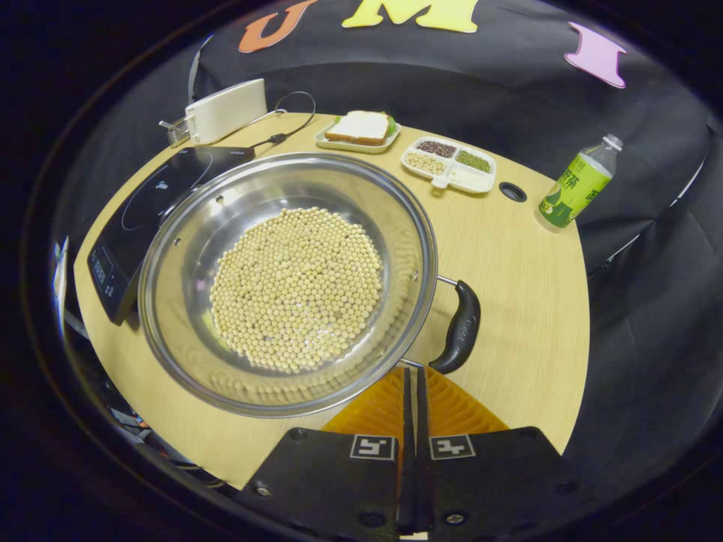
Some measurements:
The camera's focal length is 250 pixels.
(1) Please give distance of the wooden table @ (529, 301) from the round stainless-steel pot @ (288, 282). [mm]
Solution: ~274 mm
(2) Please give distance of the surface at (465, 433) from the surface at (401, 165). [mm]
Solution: ~420 mm
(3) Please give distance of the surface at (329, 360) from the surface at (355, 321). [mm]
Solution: ~46 mm
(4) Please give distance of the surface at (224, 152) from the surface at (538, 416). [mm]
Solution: ~611 mm
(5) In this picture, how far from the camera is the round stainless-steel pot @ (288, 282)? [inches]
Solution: ~9.2 in
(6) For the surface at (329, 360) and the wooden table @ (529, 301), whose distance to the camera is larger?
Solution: the wooden table @ (529, 301)
